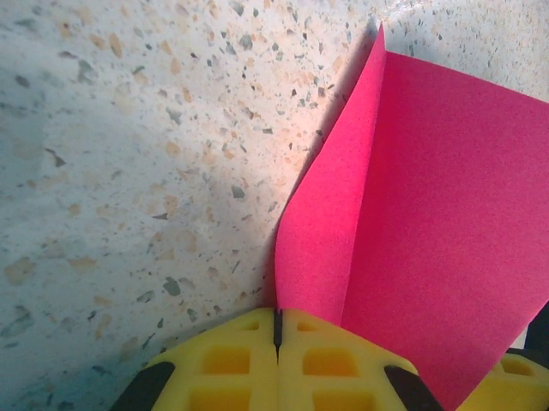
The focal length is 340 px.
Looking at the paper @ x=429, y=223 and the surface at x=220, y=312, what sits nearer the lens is the surface at x=220, y=312.
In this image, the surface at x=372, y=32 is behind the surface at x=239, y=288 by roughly 2.5 centimetres.
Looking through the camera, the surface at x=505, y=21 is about 20.6 centimetres away.
